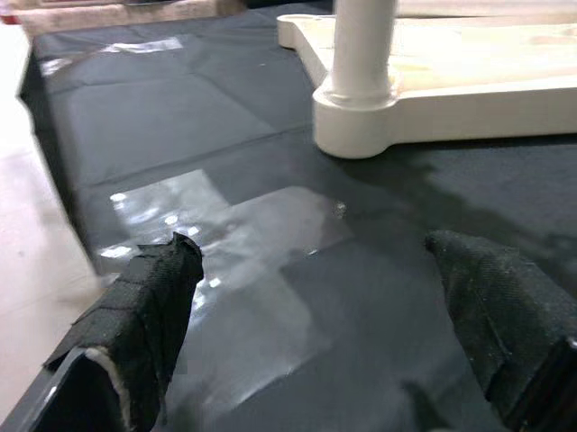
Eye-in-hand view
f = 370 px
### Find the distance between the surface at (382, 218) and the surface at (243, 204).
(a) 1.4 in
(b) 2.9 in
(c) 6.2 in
b

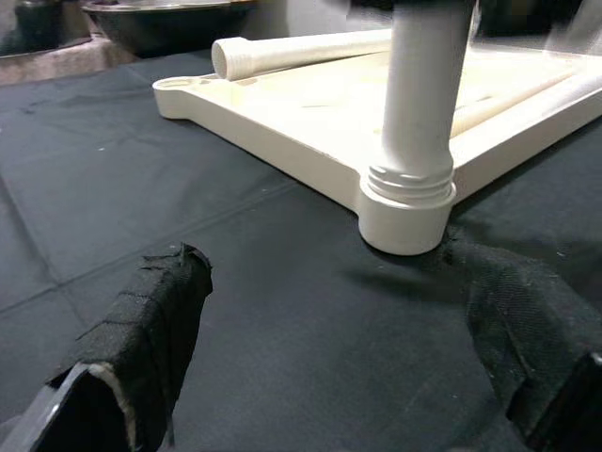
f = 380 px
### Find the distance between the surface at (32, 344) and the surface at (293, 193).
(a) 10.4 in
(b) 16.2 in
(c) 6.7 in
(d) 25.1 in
c

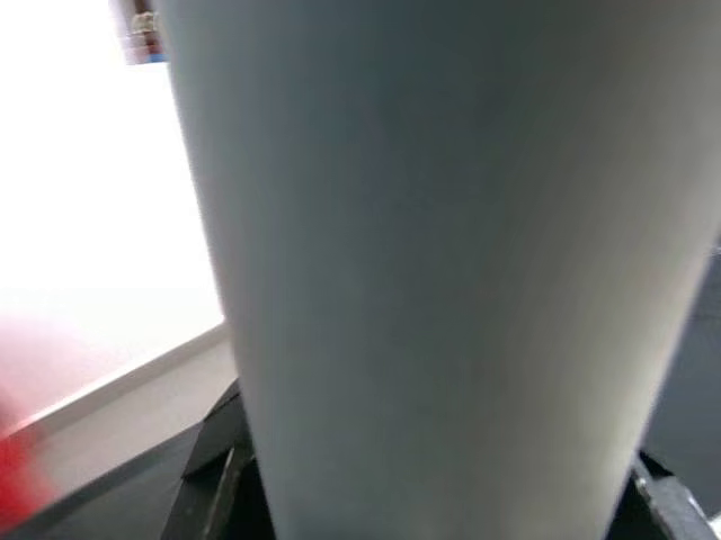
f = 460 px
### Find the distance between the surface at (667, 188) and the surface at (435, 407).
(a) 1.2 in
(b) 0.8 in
a

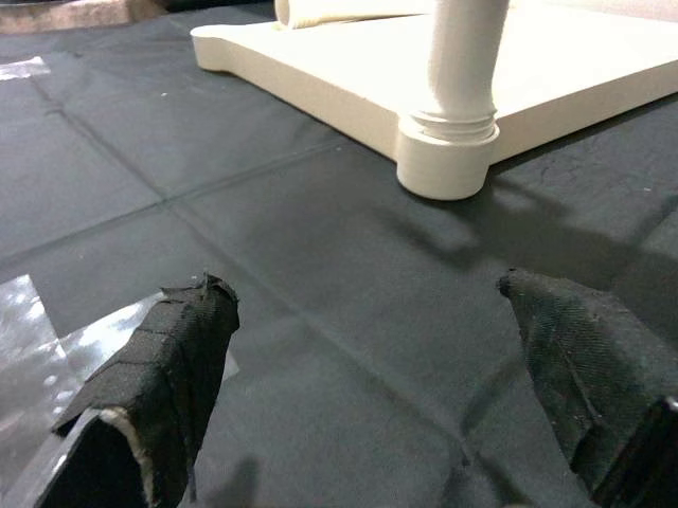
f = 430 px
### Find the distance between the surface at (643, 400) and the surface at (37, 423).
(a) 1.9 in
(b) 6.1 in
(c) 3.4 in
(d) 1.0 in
b

